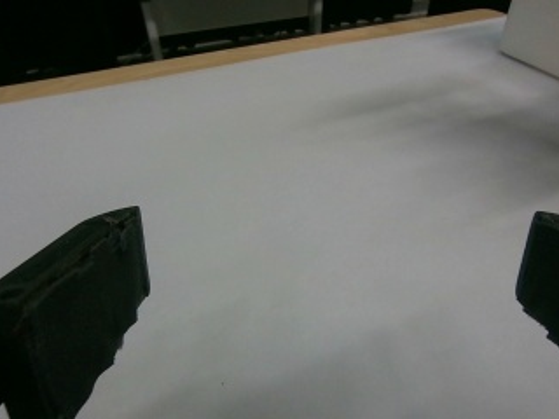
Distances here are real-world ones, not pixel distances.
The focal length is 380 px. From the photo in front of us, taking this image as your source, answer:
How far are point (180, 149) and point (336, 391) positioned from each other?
20.9 cm

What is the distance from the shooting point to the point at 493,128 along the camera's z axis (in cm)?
31.2

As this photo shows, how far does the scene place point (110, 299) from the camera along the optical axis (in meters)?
0.076

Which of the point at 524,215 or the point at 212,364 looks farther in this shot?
the point at 524,215

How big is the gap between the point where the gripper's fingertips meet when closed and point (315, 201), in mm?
136

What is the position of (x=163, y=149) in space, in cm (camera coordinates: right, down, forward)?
(-8.9, -4.6, 29.5)

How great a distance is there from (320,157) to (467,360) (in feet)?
0.551

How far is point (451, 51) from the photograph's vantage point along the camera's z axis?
443 millimetres

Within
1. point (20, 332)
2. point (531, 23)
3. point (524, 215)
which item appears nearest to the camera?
point (20, 332)

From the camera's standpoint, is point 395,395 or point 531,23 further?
point 531,23

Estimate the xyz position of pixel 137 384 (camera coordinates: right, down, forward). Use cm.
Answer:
(-6.0, 7.5, 16.3)

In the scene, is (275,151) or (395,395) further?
(275,151)

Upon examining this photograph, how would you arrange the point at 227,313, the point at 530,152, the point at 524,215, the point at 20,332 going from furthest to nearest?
1. the point at 530,152
2. the point at 524,215
3. the point at 227,313
4. the point at 20,332

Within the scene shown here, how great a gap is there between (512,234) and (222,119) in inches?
9.30

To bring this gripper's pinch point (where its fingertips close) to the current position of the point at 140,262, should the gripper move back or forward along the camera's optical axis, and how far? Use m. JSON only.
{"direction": "back", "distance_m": 0.027}

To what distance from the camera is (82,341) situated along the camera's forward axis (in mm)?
68

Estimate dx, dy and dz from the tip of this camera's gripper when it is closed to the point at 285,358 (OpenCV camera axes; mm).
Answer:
(-12, 59, 57)

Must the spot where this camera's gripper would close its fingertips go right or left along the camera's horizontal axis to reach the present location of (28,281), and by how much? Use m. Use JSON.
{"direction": "left", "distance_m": 0.054}

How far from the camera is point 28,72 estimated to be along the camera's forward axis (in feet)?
5.816

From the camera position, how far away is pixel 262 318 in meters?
0.185

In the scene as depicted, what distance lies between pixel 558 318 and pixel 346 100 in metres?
0.301

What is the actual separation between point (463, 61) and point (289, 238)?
0.337 m

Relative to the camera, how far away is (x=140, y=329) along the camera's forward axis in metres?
0.183

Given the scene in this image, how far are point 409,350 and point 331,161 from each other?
0.150 meters

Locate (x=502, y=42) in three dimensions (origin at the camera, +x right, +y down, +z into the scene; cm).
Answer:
(25.9, -19.4, 42.5)

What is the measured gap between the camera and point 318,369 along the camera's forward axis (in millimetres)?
166

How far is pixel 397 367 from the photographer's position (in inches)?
6.51
